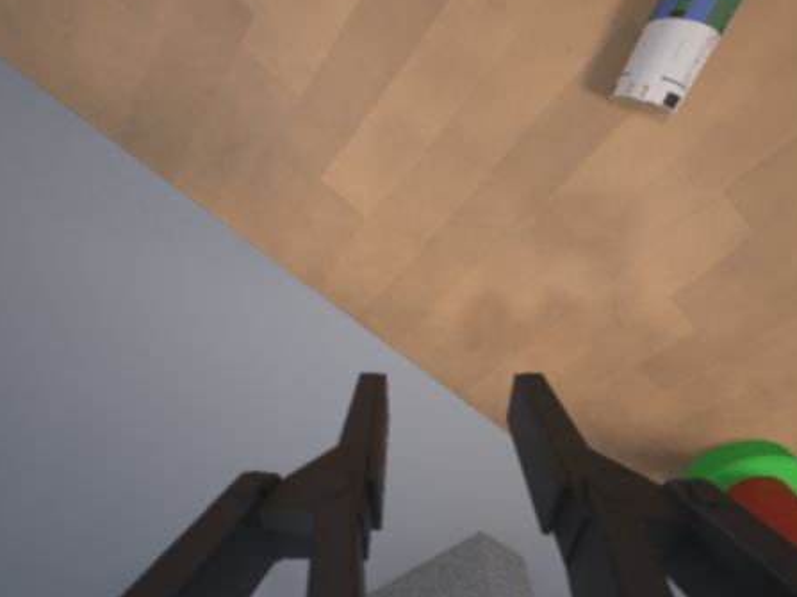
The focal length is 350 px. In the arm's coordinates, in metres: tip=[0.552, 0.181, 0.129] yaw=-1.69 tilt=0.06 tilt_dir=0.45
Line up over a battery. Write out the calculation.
Battery: pixel (680, 38)
Spot straight below the gripper: (432, 232)
Error right in the picture ≈ 0.112 m
Error up in the picture ≈ 0.098 m
Picture right, in the arm's axes = (cos(yaw), sin(yaw)) = (cos(-1.69), sin(-1.69)) = (-0.119, -0.993)
Picture up, in the arm's axes = (-sin(yaw), cos(yaw)) = (0.993, -0.119)
Move = error right × picture right + error up × picture up = 0.112 × (-0.119, -0.993) + 0.098 × (0.993, -0.119) = (0.084, -0.123) m
Goal = tip + move = (0.552, 0.181) + (0.084, -0.123) = (0.636, 0.058) m
Distance to move = √(0.084² + (-0.123)²) = 0.149 m
Lined up to begin with (within 0.02 m)? 0.149 ≥ 0.02, so no
